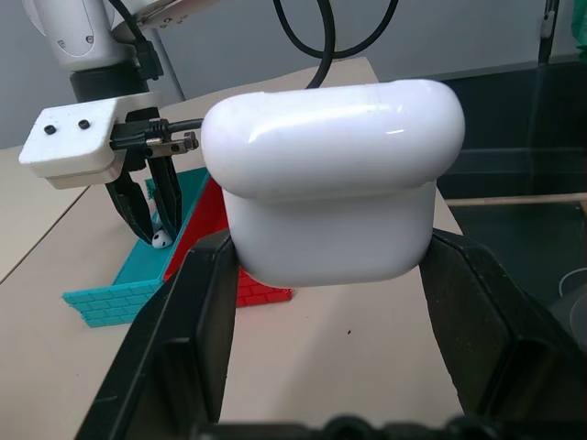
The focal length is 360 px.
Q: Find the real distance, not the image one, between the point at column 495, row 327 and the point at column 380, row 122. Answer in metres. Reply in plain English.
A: The 3D distance between the point at column 495, row 327 and the point at column 380, row 122 comes to 0.041 metres.
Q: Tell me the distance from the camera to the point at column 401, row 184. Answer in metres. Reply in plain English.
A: The range from the camera to the point at column 401, row 184 is 0.071 metres.
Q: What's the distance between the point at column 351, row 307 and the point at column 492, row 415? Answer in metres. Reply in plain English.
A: Between the point at column 351, row 307 and the point at column 492, row 415, the distance is 0.140 metres.
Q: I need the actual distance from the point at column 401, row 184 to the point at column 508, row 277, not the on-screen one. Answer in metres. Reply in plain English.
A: The real-world distance between the point at column 401, row 184 and the point at column 508, row 277 is approximately 0.026 metres.
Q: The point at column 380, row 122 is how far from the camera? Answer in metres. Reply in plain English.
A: The camera sees the point at column 380, row 122 at a depth of 0.065 metres.
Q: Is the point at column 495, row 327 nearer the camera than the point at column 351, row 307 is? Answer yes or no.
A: Yes.
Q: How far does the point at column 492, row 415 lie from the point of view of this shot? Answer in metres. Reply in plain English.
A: The range from the camera to the point at column 492, row 415 is 0.066 metres.
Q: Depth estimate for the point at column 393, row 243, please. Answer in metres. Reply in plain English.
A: The point at column 393, row 243 lies at roughly 0.084 metres from the camera.
